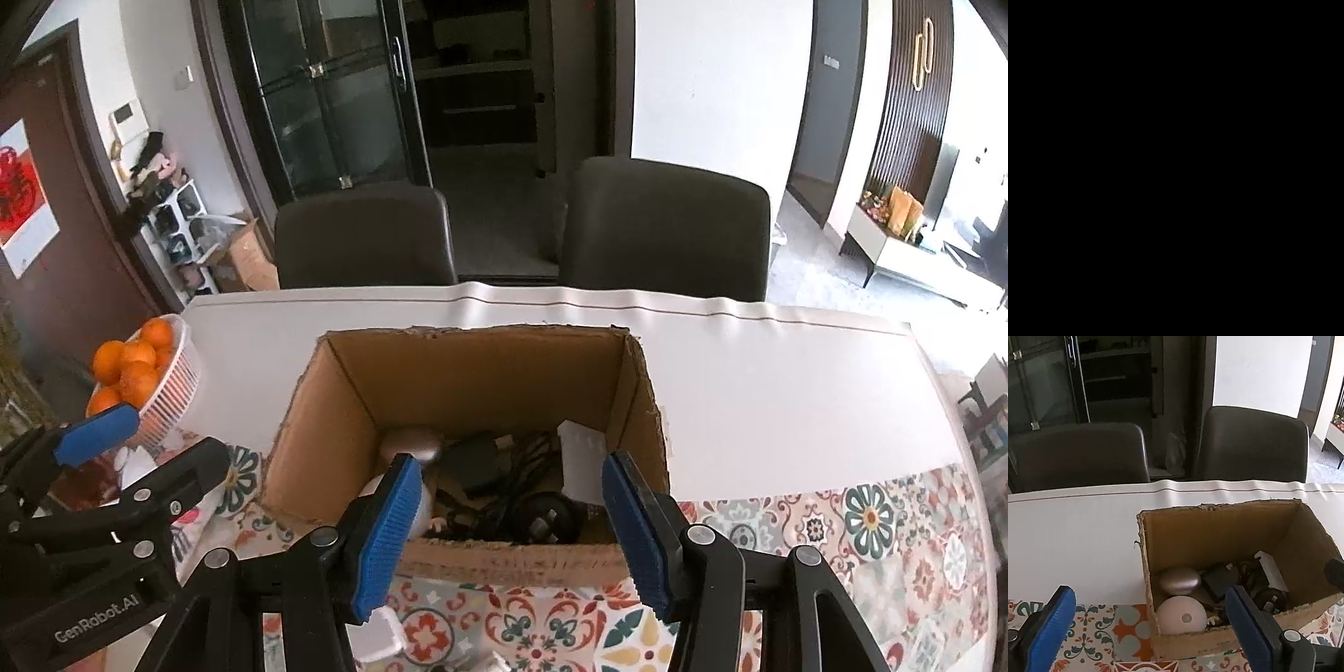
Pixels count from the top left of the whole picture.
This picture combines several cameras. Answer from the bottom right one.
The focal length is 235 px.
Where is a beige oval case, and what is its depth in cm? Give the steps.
Pixel: (1180, 579)
Opposite edges: (1158, 582), (1200, 580)
Size in pixels = √((1200 − 1158)² + (582 − 580)²) = 42 px
Real size ≈ 6.1 cm
Depth = focal length × real size / size in pixels = 235 × 6.1 / 42 = 34.1 cm
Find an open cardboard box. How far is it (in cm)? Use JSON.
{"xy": [1203, 644], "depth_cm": 21.5}
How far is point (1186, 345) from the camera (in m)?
1.063
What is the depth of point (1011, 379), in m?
1.034
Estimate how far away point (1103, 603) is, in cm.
35.6
